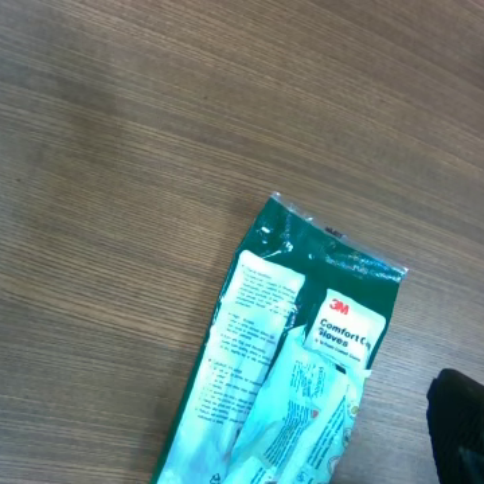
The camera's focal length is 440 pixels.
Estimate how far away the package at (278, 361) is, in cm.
31.9
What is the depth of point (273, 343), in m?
0.301
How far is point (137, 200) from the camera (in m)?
0.297
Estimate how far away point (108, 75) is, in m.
0.297
